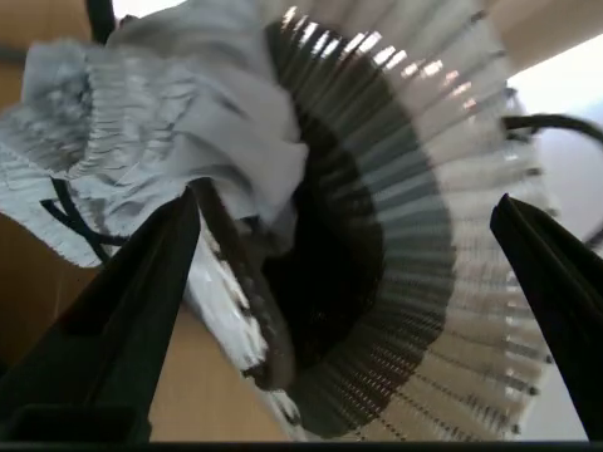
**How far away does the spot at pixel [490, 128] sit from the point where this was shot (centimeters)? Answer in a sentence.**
The image puts the spot at pixel [490, 128] at a depth of 40.6cm.

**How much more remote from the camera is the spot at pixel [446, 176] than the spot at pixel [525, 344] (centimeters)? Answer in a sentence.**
Relative to the camera, the spot at pixel [446, 176] is deeper than the spot at pixel [525, 344] by 6.8cm.

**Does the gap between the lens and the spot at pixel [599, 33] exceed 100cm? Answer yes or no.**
no

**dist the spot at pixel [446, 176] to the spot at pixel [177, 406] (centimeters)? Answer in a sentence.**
Between the spot at pixel [446, 176] and the spot at pixel [177, 406], the distance is 53.4cm.

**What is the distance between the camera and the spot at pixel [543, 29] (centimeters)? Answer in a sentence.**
In this image, the depth of the spot at pixel [543, 29] is roughly 69.7cm.

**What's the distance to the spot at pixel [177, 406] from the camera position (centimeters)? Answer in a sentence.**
The camera's distance to the spot at pixel [177, 406] comes out to 65.4cm.

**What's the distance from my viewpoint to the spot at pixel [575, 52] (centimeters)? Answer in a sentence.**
The spot at pixel [575, 52] has a depth from the camera of 71.3cm.

